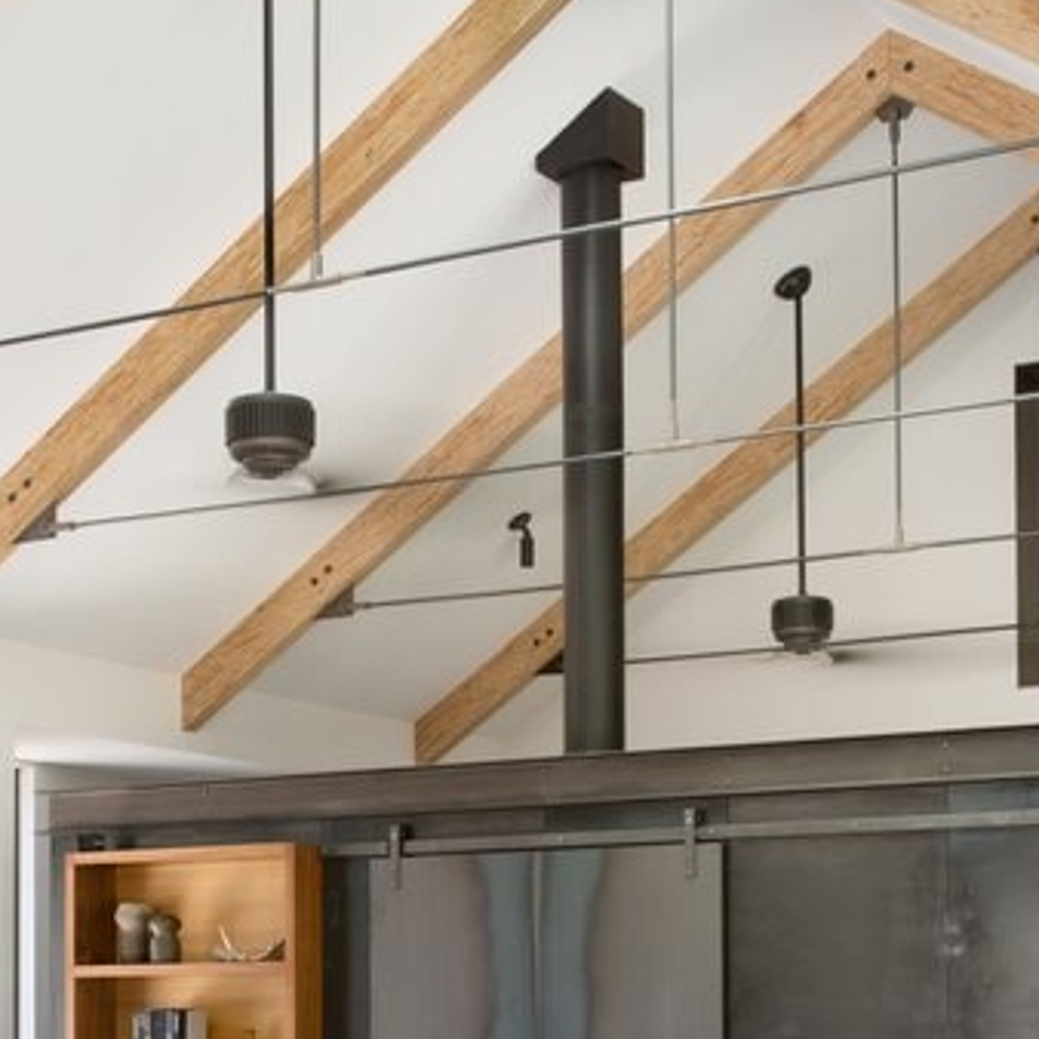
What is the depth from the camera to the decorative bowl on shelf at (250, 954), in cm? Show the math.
Edges: (215, 943), (284, 956)
True span across the view ≈ 25.2 cm
Span in pixels = √((284 − 215)² + (956 − 943)²) = 70 px
Focal length ≈ 2530 px
Depth = focal length × true span / span in pixels = 2530 × 25.2 / 70 = 910.8 cm
